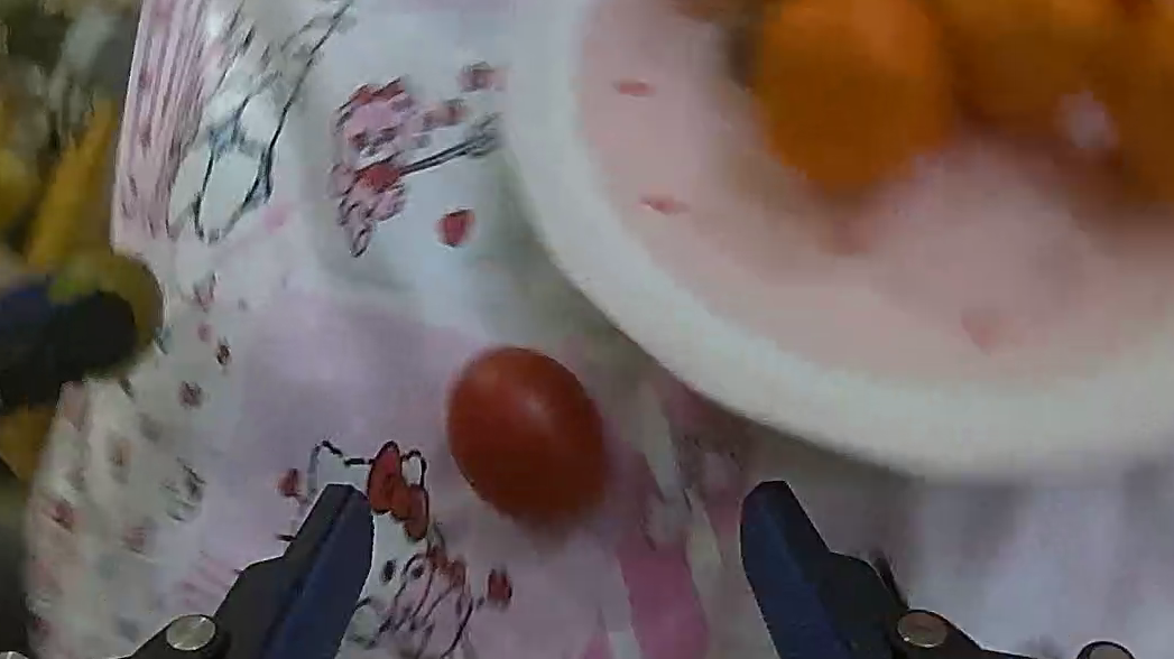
Picture-wise, is the plate located at (973, 319) up or down from the red tomato located at (525, 432)? Answer: Up
Taking the red tomato located at (525, 432) as reference, does the plate located at (973, 319) lie to the right or left of it in the picture? Answer: Right
Is the 2 cm finger gap wide enough to fit the red tomato located at (525, 432)? Answer: No
